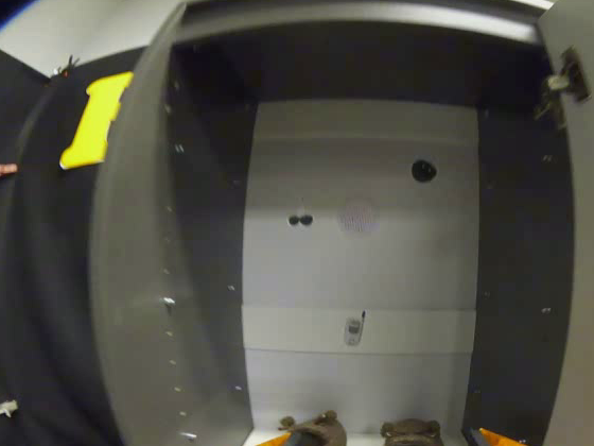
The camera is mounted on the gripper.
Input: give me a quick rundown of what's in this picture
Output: A wrist or gripper camera looks into an open cabinet with dark side walls and a pale back panel that has a dark round spot, a pair of small dark dots and a small phone-shaped item on it, with brown rounded objects at the bottom edge and a yellow object off to the left.
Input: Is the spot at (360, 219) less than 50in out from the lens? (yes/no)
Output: Yes
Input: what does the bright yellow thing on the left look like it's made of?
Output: It looks like smooth plastic, though it could be another material.
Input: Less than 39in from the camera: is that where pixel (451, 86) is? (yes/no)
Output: Yes
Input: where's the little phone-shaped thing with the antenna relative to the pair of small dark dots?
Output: below them, slightly to the right
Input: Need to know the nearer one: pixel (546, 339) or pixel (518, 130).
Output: Pixel (546, 339)
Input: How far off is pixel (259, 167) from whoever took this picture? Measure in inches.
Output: Roughly 19.9in
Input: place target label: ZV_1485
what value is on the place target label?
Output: The place target label reads ZV_1485.
